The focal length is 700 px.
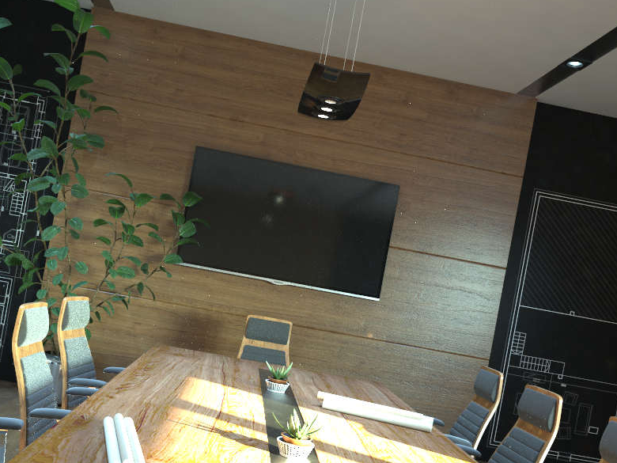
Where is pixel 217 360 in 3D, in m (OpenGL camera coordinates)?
(-0.66, -0.94, -5.02)

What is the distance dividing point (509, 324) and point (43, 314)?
5002 mm

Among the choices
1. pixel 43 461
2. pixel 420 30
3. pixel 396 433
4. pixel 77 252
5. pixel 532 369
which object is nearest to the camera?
pixel 43 461

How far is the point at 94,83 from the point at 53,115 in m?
0.52

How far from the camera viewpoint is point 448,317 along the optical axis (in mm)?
7015

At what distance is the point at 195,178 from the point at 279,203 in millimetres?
844

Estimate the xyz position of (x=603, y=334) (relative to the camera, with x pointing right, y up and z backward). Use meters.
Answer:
(3.04, -1.06, -7.25)

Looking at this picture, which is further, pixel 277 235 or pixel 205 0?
pixel 277 235

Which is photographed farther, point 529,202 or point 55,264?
point 529,202

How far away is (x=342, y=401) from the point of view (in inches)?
151

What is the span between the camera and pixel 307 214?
6.88 meters

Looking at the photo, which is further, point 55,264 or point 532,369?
point 532,369

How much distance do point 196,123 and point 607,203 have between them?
4.26 metres

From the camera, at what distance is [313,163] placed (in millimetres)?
6984

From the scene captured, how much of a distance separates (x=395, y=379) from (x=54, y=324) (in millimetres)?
3282

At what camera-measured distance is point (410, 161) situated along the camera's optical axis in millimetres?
7074

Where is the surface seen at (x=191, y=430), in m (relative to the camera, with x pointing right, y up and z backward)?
(-0.47, -0.80, -2.76)

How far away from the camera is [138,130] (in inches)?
270

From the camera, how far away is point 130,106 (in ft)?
22.5

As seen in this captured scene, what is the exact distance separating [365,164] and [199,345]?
242 cm

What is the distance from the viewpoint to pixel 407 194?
23.1ft

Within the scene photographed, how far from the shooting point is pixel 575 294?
7.25 m

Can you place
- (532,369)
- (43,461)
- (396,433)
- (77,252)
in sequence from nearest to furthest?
(43,461), (396,433), (77,252), (532,369)
